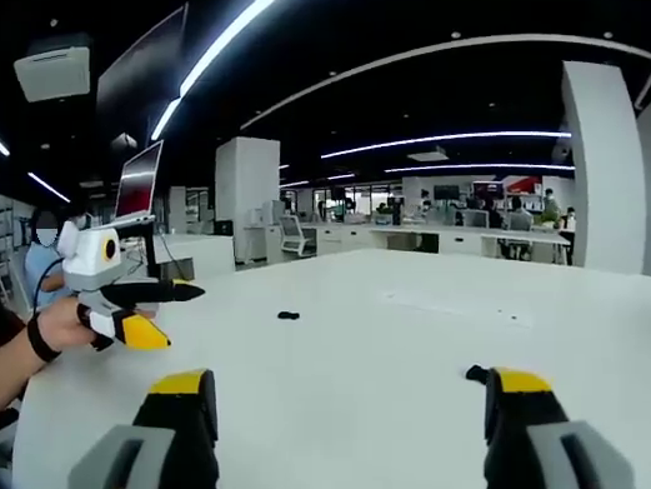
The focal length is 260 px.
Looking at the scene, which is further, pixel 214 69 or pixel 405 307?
pixel 214 69

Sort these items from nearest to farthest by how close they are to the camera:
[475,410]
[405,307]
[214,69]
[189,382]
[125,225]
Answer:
[189,382] < [475,410] < [405,307] < [125,225] < [214,69]

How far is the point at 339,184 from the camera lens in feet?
16.641

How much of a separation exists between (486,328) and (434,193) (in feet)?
16.067

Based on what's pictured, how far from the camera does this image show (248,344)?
313mm

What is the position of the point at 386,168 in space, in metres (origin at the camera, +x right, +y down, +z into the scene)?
(1.151, -1.480, 4.853)

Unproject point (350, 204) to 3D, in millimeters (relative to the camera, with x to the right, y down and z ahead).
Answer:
(452, -738, 4826)

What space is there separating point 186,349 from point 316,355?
6.83 inches

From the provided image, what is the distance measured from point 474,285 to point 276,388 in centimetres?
46.7

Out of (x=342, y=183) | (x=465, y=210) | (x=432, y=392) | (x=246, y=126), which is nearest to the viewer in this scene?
(x=432, y=392)

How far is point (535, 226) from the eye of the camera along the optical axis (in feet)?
10.519

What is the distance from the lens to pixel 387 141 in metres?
4.668

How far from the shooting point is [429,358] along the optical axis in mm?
256

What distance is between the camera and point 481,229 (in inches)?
98.16

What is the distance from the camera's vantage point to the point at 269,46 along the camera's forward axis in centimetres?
224.9

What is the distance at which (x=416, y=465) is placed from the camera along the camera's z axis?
118 mm

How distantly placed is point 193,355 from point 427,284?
479 millimetres

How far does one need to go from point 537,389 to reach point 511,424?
0.025m

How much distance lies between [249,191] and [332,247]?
248.6 cm

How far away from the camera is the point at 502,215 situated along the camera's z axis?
338.6 cm

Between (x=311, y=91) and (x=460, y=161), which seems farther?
(x=460, y=161)

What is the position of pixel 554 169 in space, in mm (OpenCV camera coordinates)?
(4557, -1649, 3708)

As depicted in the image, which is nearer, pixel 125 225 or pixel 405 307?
pixel 405 307
